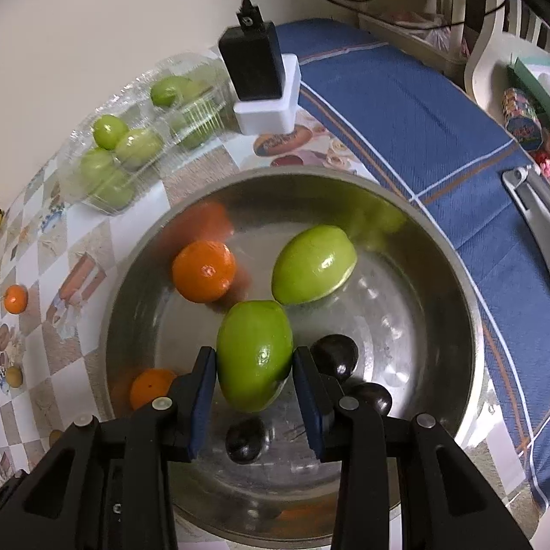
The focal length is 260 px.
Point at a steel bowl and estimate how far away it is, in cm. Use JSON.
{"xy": [464, 335], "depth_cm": 10.6}
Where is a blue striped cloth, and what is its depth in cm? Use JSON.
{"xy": [416, 120], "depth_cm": 17.2}
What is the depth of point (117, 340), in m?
0.161
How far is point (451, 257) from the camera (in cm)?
11.2
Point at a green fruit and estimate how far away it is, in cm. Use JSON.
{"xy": [255, 357], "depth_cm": 10.3}
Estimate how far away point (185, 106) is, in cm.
17.4
